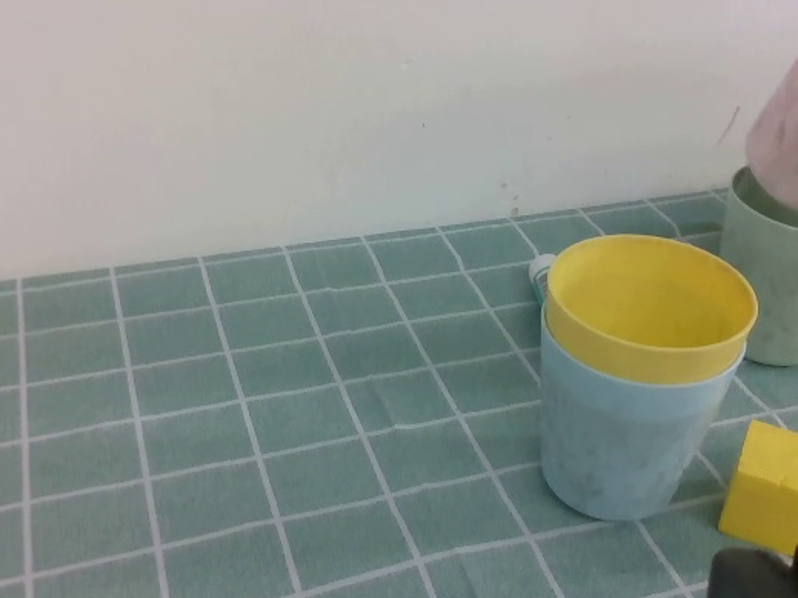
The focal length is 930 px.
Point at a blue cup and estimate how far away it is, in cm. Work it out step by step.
Pixel: (623, 438)
Edge pixels: (542, 415), (701, 439)
Size in the image = sqrt((701 - 542)**2 + (439 - 415)**2) = 161 px
Real size ~ 6.5 cm
Distance from the camera = focal length * real size / size in the image = 930 * 6.5 / 161 = 37.5 cm
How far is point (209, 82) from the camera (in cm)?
50.6
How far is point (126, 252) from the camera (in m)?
0.556
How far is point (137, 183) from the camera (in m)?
0.530
